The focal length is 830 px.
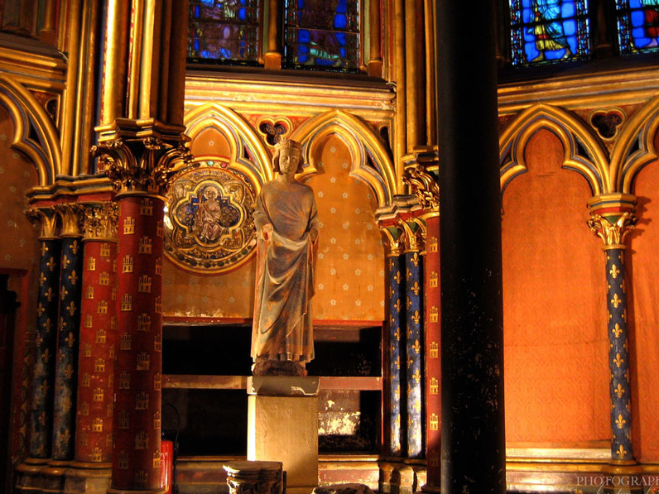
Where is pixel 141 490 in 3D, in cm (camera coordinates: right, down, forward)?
(-154, 199, 671)

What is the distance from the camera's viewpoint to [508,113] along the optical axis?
30.4 feet

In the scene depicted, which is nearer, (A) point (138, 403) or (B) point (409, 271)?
(A) point (138, 403)

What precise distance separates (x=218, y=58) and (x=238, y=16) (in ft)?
2.04

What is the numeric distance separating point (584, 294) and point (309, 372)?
3261 millimetres

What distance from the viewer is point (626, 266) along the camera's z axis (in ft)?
28.5

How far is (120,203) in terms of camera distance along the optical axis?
7224 millimetres

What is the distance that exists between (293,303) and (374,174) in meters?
2.69

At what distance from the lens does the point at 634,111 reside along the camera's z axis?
8900 millimetres

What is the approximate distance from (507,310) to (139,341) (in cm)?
410

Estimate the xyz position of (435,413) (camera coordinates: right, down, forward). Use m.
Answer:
(1.02, 1.61, 8.00)

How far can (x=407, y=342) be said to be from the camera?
918 centimetres

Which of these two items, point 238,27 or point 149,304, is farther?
point 238,27

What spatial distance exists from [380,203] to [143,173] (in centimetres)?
330

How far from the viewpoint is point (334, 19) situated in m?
10.3

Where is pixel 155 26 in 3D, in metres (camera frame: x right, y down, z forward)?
(-1.55, -1.95, 7.35)

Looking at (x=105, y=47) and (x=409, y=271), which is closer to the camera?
(x=105, y=47)

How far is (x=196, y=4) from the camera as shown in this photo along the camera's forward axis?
9.94m

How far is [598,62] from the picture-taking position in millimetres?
9187

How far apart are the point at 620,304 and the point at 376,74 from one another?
3886 mm

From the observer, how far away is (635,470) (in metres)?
8.17
